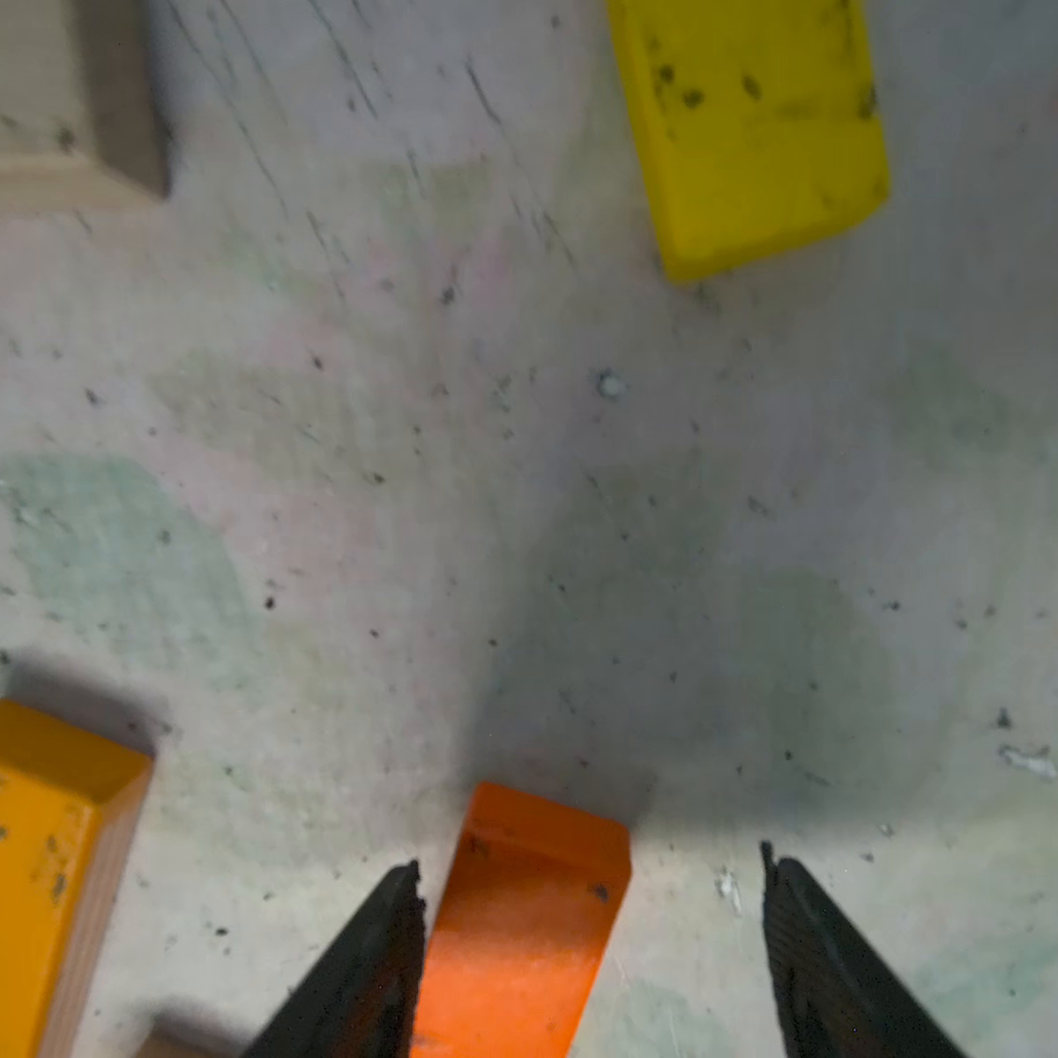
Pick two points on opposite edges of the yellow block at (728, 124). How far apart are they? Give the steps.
Real span ≈ 3.0 cm
Opposite edges: (637, 142), (876, 96)
Apparent span = sqrt((876 - 637)^2 + (142 - 96)^2) = 243 px
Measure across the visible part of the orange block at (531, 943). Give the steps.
Real span ≈ 2.8 cm
Opposite edges: (436, 915), (599, 964)
Apparent span = sqrt((599 - 436)^2 + (964 - 915)^2) = 170 px
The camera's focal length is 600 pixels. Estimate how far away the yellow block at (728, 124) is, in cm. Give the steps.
Depth = focal length * real span / apparent span = 600 * 3.0 / 243 = 7.4 cm
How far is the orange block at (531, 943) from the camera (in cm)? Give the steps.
Depth = focal length * real span / apparent span = 600 * 2.8 / 170 = 9.9 cm
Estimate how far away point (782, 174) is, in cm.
7.7
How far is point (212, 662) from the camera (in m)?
0.104
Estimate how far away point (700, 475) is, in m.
0.098
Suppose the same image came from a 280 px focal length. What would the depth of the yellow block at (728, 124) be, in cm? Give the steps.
Depth = focal length * real span / apparent span = 280 * 3.0 / 243 = 3.5 cm
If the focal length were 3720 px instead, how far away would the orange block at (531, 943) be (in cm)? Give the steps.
Depth = focal length * real span / apparent span = 3720 * 2.8 / 170 = 61.3 cm
